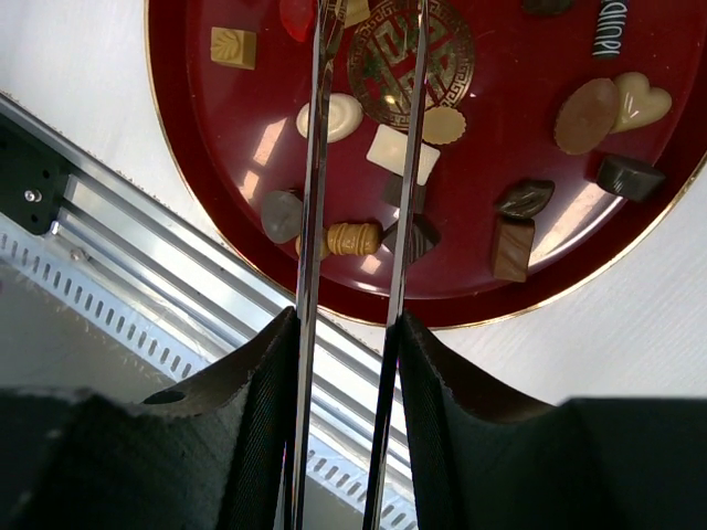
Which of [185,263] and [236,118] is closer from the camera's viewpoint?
[236,118]

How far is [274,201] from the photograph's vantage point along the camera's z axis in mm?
263

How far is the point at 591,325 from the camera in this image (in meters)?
0.26

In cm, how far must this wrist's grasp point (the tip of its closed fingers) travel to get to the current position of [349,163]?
13.8

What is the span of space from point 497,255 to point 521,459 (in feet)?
0.69

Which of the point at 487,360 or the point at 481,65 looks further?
the point at 487,360

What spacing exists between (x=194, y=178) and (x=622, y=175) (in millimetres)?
240

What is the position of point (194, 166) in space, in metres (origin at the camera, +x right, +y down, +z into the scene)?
(-0.102, -0.062, 0.274)

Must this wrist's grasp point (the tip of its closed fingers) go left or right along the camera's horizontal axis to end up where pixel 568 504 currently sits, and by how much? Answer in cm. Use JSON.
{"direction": "right", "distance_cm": 2.0}

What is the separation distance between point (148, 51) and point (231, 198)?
96 mm

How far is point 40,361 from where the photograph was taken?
395 millimetres

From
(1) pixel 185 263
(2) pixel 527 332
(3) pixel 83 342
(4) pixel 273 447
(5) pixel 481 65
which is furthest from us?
(3) pixel 83 342

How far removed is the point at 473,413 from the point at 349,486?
32.8 centimetres

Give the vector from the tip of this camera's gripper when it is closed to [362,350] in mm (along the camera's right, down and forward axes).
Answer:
(8, 43, 157)

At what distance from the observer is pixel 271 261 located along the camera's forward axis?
0.28 metres

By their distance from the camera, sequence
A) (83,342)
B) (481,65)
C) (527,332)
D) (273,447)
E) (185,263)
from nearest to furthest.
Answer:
(273,447)
(481,65)
(527,332)
(185,263)
(83,342)

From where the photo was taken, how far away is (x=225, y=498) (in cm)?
6.6

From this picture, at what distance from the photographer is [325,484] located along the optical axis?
353 mm

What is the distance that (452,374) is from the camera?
0.09 m

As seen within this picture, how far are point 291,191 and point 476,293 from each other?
0.425ft

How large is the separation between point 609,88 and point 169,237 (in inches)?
11.37

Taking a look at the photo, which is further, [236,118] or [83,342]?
[83,342]

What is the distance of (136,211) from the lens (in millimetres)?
317

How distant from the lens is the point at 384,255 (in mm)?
275

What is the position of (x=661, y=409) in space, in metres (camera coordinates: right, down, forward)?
(0.024, 0.012, 0.034)

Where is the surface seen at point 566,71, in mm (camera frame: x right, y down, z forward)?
(108, -99, 219)

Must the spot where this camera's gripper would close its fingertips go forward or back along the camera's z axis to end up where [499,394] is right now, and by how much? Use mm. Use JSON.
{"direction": "back", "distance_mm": 73}
